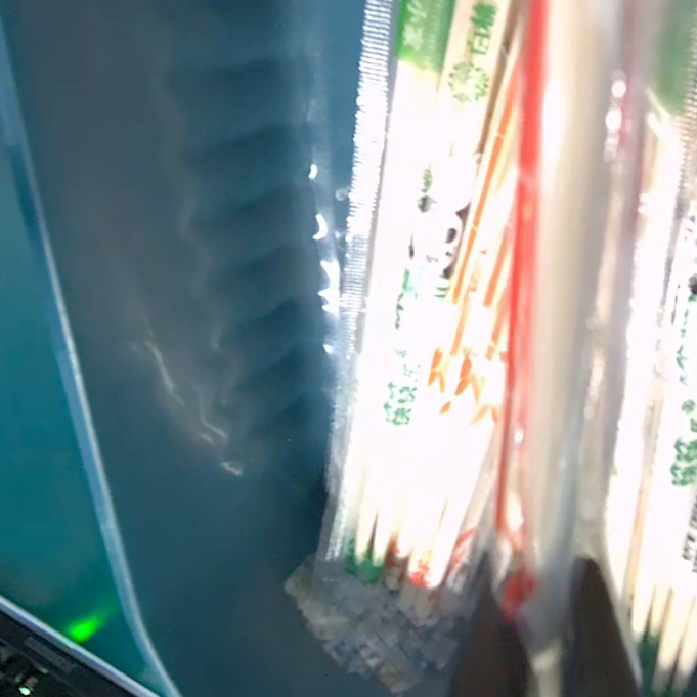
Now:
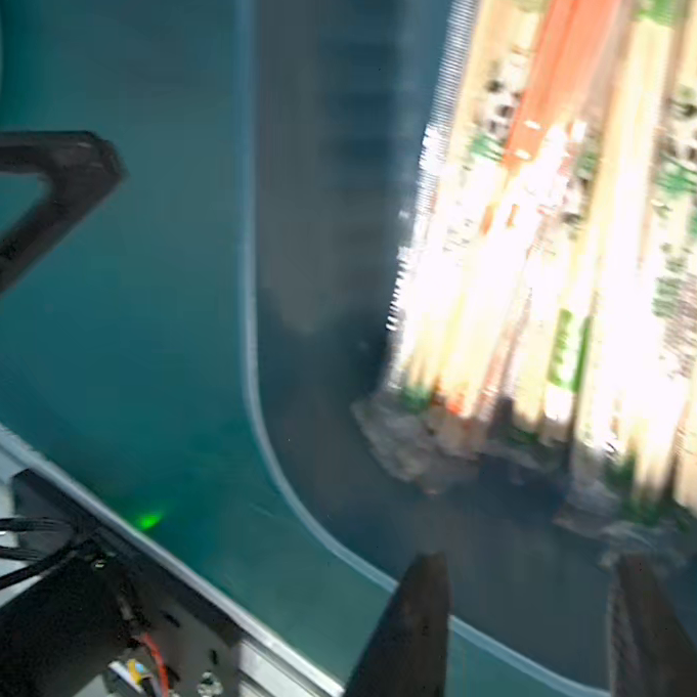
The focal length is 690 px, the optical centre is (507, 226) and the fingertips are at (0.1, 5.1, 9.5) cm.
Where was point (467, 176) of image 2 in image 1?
[403, 316]
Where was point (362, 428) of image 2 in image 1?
[301, 607]
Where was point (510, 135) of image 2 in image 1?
[456, 265]
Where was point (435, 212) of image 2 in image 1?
[363, 353]
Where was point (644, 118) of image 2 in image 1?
[648, 236]
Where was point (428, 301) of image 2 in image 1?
[367, 461]
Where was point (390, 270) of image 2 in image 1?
[320, 416]
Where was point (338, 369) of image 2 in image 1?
[274, 529]
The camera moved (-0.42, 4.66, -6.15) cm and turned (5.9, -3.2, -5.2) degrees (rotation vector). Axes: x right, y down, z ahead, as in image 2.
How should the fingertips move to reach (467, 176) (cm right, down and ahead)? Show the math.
In image 1: (403, 316)
Lens distortion: small
With the camera's turn undone = (403, 316) rotated by (-5.9, 3.2, 5.2) degrees = (430, 380)
Disparity in y = 380 - 176 = 204 px
Pixels from centre = 380 - 226 = 154 px
Depth = (focal length × move down - pixels from centre × move ahead) / disparity = (690 × 4.66 - 154 × (-6.15)) / 204 = (3215.4 - (-947.1)) / 204 = 4162.5 / 204 = 20.4 cm
Right of the camera = (x - centre x) × depth / focal length = (467 - 507) × 20.4 / 690 = -1.2 cm
Down from the camera = (y - centre y) × depth / focal length = (176 - 226) × 20.4 / 690 = -1.5 cm
From the fingertips = (right, down, depth) - fingertips = (-1.2, -1.5, 20.4) - (0.1, 5.1, 9.5) = (-1.3, -6.6, 10.9) cm
Would the fingertips close on that exact spot? no
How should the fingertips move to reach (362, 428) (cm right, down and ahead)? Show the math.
In image 1: (301, 607)
Lens distortion: small
With the camera's turn undone = (301, 607) rotated by (-5.9, 3.2, 5.2) degrees = (292, 678)
Disparity in y = 678 - 428 = 250 px
Pixels from centre = 678 - 226 = 452 px
Depth = (focal length × move down - pixels from centre × move ahead) / disparity = (690 × 4.66 - 452 × (-6.15)) / 250 = (3215.4 - (-2779.8)) / 250 = 5995.2 / 250 = 24.0 cm
Right of the camera ≈ -5.1 cm
Down from the camera ≈ 6.6 cm
From the fingertips = (right, down, depth) - fingertips = (-5.1, 6.6, 24.0) - (0.1, 5.1, 9.5) = (-5.2, 1.5, 14.5) cm
Would the fingertips close on that exact spot? no
